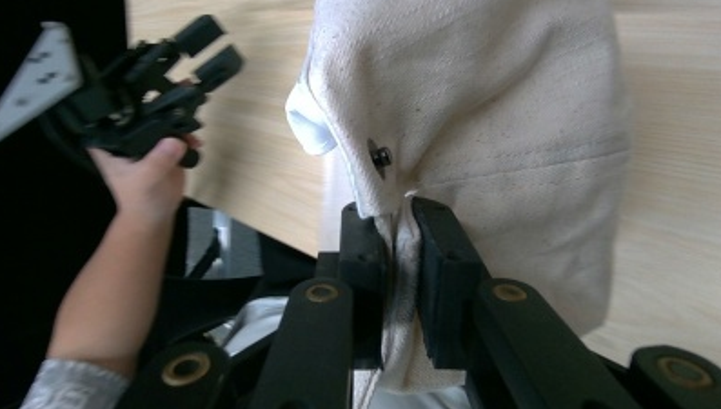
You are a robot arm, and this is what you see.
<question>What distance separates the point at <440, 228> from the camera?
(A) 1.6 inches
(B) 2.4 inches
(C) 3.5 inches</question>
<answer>(C)</answer>
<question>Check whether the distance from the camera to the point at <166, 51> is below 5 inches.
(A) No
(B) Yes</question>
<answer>(A)</answer>
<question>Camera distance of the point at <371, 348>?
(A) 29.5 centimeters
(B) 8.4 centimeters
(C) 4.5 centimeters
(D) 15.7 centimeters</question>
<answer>(B)</answer>
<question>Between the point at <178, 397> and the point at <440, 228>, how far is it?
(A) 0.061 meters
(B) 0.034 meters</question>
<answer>(A)</answer>
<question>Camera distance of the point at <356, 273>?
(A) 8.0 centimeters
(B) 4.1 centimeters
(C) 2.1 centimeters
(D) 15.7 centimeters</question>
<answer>(A)</answer>
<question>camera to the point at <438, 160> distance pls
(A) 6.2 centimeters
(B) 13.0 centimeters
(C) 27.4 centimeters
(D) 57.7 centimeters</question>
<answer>(B)</answer>
